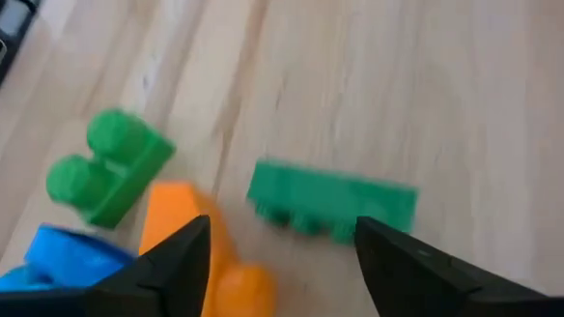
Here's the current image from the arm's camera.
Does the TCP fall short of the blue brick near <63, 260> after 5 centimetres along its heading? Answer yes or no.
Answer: No
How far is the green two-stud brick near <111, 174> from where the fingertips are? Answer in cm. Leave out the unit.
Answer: 11.0
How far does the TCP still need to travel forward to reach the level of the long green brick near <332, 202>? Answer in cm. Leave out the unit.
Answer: 1.7
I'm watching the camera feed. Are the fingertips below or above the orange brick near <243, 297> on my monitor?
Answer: Above
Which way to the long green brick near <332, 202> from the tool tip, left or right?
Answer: right
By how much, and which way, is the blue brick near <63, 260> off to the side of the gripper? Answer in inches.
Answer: left by 3.9
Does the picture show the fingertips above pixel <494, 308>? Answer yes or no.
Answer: Yes
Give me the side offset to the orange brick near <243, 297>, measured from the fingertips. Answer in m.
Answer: left by 0.015
